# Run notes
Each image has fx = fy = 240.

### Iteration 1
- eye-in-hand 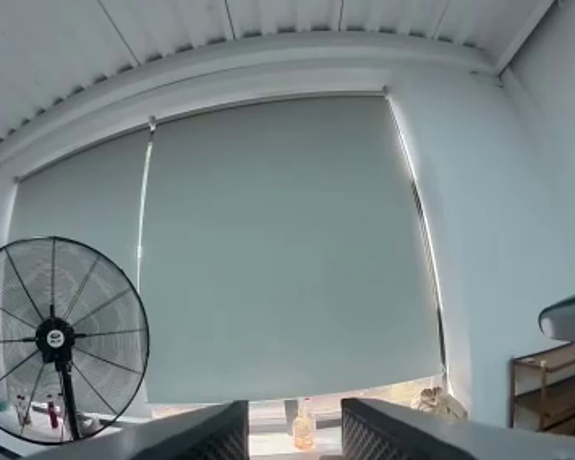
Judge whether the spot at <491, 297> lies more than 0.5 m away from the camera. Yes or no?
Yes.
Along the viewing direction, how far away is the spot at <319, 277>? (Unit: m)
1.28 m.
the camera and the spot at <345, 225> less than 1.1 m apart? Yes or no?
No.

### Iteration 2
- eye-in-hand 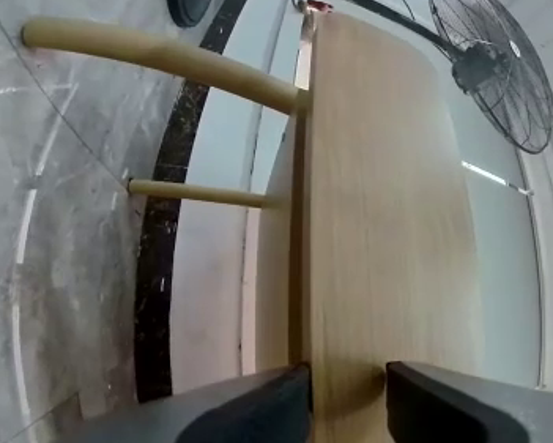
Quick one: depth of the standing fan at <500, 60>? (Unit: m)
0.54 m.
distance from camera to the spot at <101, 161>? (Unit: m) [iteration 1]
1.69 m.
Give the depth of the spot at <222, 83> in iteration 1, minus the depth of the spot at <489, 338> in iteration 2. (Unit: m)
0.66 m.
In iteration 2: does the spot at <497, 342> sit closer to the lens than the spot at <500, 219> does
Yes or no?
Yes.
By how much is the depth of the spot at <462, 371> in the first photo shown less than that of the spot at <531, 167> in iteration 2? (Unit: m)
0.40 m.
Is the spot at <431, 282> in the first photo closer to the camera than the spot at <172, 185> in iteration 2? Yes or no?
No.
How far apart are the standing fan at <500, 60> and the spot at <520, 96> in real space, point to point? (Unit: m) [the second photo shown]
2.02 m.
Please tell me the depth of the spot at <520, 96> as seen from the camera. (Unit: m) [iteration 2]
1.48 m.
